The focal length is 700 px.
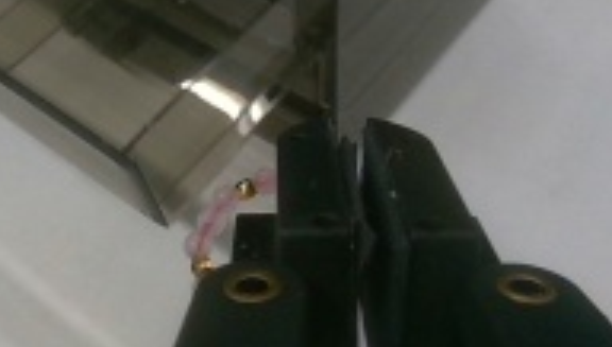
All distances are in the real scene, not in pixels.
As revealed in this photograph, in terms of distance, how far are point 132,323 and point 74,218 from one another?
5.0cm

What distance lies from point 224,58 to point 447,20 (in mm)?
138

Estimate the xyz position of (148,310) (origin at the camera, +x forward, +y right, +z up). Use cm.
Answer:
(23.6, -5.4, -4.6)

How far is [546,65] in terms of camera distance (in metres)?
0.291

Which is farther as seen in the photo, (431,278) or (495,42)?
(495,42)

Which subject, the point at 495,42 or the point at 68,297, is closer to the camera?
the point at 68,297

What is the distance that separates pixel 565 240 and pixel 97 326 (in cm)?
16.3

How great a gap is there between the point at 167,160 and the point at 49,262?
10.8 cm

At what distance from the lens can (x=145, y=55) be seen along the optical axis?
0.953ft

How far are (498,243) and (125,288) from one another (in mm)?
131

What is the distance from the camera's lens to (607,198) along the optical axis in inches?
9.98

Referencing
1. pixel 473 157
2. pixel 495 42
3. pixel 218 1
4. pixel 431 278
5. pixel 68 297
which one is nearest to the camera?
pixel 431 278

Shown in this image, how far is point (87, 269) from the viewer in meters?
0.245

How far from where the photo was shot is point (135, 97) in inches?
11.34

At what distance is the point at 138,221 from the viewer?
0.840 feet

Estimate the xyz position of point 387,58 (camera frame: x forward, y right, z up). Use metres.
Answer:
(0.244, 0.028, 0.040)

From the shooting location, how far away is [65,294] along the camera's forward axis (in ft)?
0.789

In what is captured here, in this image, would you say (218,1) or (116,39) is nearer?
(218,1)

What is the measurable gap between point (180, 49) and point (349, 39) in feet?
0.275

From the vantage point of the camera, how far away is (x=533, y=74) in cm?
28.8

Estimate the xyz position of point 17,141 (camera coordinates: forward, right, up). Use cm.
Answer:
(28.0, -11.9, 1.3)

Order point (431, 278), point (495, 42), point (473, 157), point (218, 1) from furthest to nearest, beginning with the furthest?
1. point (495, 42)
2. point (473, 157)
3. point (218, 1)
4. point (431, 278)

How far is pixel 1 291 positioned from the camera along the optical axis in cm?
24.2
